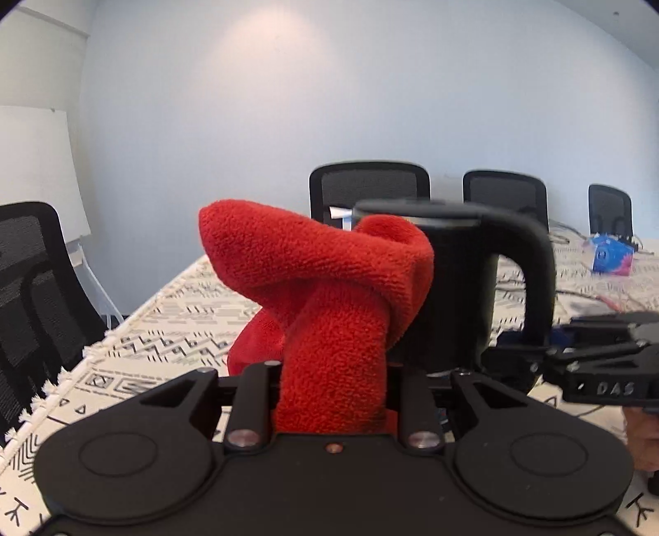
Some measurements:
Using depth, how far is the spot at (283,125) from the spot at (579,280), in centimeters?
144cm
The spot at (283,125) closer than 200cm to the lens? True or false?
true
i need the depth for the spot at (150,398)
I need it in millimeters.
75mm
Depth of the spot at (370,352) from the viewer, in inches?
3in
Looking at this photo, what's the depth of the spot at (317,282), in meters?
0.09m
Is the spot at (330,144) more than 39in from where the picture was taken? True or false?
true
